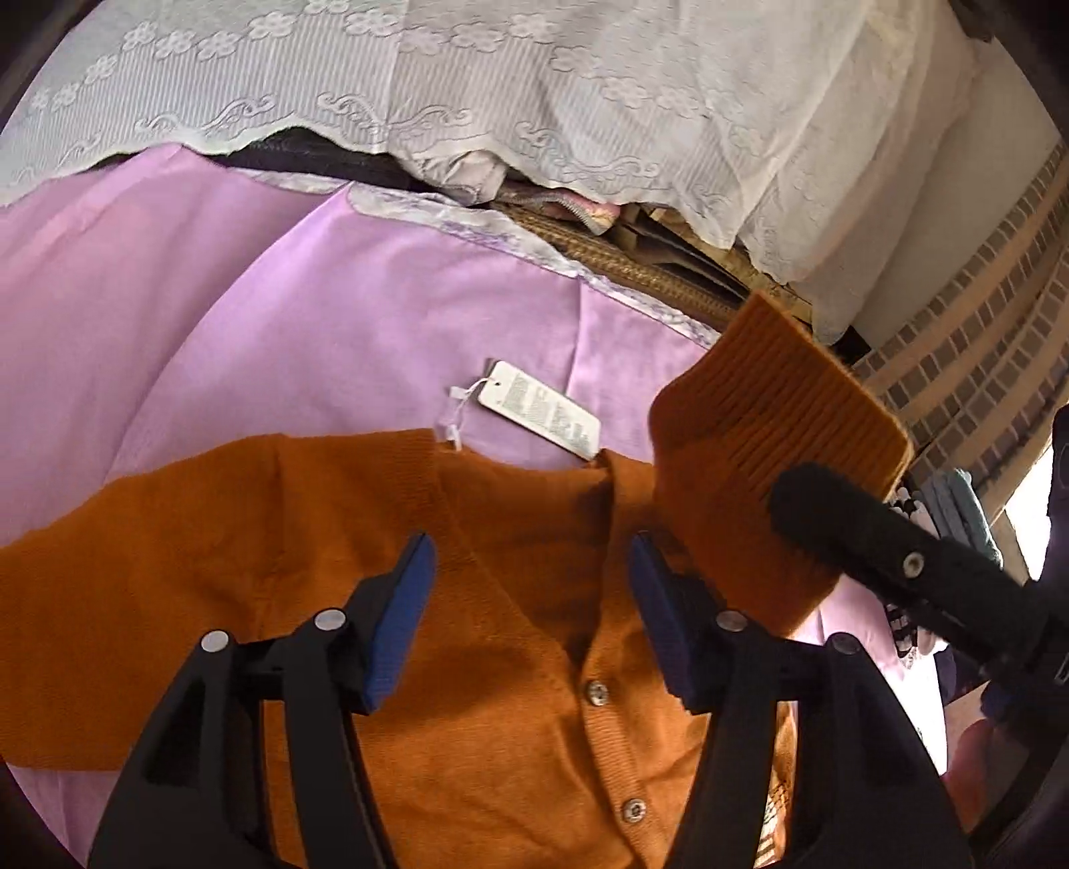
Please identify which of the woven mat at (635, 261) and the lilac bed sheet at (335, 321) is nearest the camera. the lilac bed sheet
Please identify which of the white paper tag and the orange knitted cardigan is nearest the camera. the orange knitted cardigan
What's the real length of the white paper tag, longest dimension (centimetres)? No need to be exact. 9 cm
